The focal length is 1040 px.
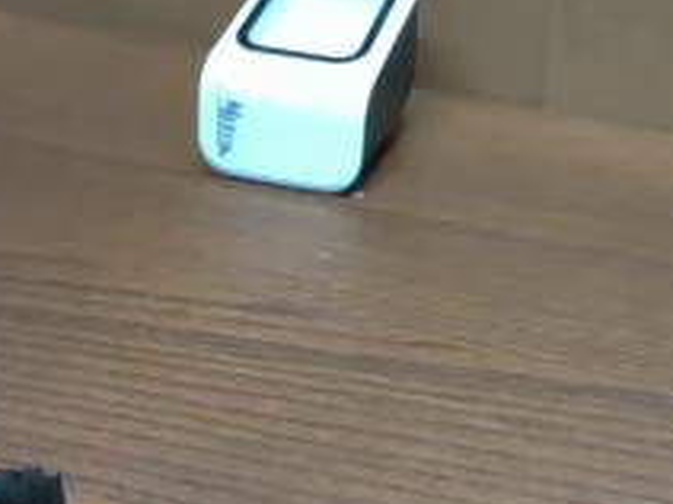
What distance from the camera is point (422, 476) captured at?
366 millimetres

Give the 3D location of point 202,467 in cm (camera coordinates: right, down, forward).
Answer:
(-4.2, 7.2, 37.5)

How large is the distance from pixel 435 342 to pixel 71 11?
1.490ft

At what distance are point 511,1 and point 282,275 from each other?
0.814 feet

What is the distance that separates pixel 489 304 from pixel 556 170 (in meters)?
0.140

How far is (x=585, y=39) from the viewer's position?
1.981ft

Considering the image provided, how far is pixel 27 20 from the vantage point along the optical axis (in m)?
0.763

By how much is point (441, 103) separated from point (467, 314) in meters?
0.230

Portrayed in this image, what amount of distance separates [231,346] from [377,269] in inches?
3.16

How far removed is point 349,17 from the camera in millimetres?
546

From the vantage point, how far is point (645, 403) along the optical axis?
392 mm

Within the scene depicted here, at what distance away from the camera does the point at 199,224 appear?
1.694 ft

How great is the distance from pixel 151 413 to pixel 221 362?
3.6cm

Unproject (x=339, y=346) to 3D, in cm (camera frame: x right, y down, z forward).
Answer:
(0.4, 3.7, 43.0)

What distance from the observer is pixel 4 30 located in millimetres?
750

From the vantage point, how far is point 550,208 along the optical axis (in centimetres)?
52.3

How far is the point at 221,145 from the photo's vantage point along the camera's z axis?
545mm

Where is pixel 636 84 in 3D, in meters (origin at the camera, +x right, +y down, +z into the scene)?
(0.181, -0.101, 0.602)

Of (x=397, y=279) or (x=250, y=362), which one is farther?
(x=397, y=279)

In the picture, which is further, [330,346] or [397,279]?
[397,279]
